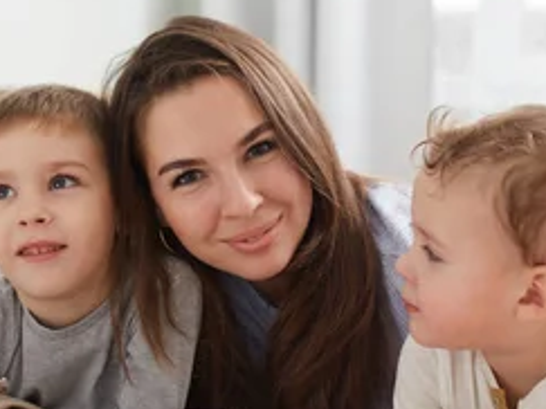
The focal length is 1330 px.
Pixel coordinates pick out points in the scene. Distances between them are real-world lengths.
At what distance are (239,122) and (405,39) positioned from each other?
1.68 m

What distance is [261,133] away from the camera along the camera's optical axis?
4.66ft

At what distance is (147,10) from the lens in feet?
10.6

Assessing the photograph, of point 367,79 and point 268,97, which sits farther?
point 367,79

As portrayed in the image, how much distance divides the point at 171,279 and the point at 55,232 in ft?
0.49

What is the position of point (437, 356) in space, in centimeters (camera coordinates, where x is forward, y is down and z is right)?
(129, 15, 16)

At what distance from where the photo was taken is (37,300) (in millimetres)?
1453

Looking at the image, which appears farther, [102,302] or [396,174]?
[396,174]

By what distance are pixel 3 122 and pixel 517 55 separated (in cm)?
167

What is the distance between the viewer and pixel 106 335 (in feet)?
4.85

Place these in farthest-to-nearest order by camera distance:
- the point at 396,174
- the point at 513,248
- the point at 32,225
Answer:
the point at 396,174, the point at 32,225, the point at 513,248

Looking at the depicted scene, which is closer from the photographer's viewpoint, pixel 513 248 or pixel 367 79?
pixel 513 248

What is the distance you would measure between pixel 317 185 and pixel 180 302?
20cm

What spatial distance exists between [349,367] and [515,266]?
1.07ft

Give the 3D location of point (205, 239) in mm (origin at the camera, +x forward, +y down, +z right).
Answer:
(1432, 38, -73)

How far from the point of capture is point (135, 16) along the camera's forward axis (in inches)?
125

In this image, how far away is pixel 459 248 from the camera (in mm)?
1184

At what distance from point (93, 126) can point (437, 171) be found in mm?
442

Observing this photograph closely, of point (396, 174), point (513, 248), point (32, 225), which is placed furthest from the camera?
point (396, 174)

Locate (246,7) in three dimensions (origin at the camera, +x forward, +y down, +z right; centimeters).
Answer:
(321, -48, -7)

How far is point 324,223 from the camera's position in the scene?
148 centimetres

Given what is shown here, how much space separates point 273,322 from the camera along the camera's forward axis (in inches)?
59.5

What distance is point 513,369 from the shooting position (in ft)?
4.10
